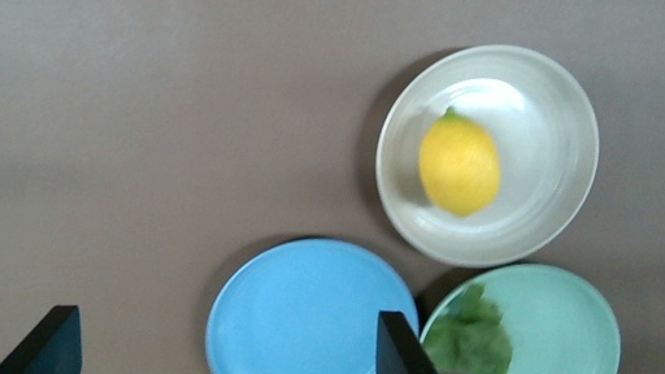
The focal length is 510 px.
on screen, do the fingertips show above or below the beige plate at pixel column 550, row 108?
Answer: below
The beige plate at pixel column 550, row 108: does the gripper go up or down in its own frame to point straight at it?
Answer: up
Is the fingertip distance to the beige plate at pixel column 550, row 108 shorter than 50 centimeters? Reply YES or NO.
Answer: YES
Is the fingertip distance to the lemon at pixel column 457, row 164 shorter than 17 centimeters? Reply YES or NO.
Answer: NO
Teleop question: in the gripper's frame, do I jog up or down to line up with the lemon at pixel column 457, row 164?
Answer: up
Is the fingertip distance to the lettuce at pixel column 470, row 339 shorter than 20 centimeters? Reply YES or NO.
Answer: NO
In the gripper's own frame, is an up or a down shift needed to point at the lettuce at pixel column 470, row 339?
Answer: down
